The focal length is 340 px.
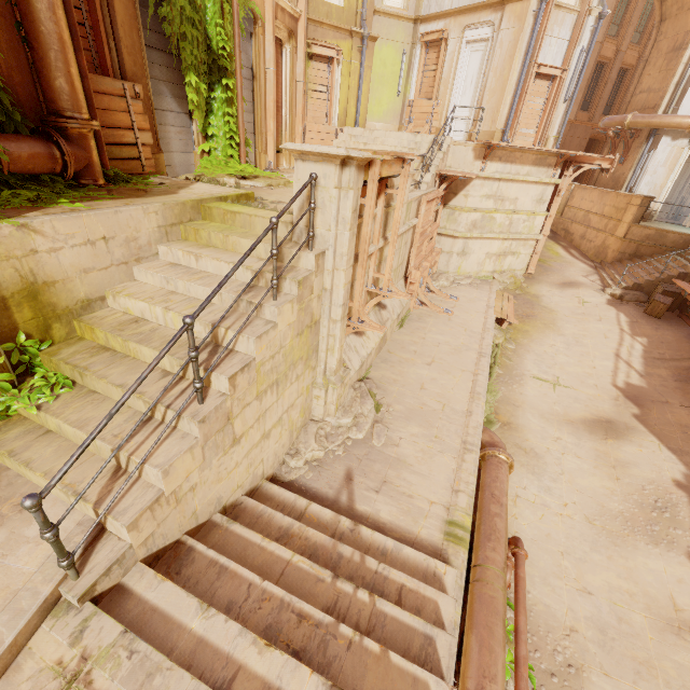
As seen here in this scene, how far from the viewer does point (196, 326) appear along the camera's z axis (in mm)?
4180

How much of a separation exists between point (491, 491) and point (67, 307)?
7.31 m

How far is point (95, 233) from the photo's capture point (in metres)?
4.30

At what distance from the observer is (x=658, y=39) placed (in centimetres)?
1582

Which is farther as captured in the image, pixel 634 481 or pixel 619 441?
pixel 619 441

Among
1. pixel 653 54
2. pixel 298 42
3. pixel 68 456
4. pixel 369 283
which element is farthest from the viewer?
pixel 653 54

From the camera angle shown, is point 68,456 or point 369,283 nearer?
point 68,456

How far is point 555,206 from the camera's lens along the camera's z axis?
14.4m

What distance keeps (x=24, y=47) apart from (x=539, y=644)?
11.7 m

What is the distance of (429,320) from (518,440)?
4.31m

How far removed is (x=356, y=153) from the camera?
168 inches

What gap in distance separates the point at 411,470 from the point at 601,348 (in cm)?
957

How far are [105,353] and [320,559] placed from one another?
3.57 metres

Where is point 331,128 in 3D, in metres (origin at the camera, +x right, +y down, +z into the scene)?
(-0.54, -8.68, 13.85)

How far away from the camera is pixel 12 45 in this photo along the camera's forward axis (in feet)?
15.6

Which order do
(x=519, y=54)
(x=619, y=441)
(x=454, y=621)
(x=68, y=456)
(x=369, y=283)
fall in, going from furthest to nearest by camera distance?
(x=519, y=54) → (x=619, y=441) → (x=369, y=283) → (x=454, y=621) → (x=68, y=456)

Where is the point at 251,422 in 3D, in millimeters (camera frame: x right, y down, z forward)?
(-1186, 980, 4387)

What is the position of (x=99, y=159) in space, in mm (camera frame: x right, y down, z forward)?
(-4196, -3182, 5902)

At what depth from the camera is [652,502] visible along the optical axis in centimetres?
728

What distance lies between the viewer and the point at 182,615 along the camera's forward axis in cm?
284

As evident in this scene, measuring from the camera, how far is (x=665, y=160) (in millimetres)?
15594

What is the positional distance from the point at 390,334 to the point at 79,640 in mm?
8365

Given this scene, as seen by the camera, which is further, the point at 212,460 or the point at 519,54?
the point at 519,54
